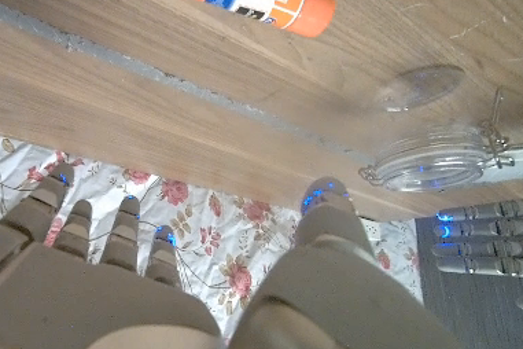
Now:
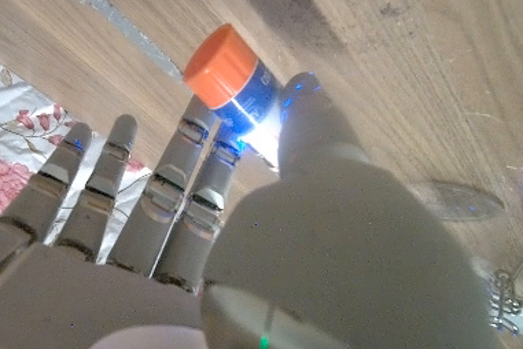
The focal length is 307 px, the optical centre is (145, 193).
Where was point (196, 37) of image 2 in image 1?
[171, 39]
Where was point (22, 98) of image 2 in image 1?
[27, 157]
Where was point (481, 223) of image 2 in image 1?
[452, 93]
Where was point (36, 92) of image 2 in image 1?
[37, 148]
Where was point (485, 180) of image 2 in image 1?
[439, 56]
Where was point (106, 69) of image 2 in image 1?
[98, 99]
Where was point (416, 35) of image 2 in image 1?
out of view
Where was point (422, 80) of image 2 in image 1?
out of view
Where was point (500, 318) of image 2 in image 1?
[496, 156]
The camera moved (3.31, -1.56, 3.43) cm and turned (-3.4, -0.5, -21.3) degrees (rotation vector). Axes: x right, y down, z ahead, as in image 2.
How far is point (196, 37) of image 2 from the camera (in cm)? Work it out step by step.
Same point in image 1: (171, 39)
Lens distortion: small, but non-square pixels can throw off triangulation
Depth by eye ~ 22.2 cm
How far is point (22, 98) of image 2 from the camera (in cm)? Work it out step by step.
Same point in image 1: (27, 157)
Lens distortion: small, but non-square pixels can throw off triangulation
Depth by eye ~ 45.5 cm
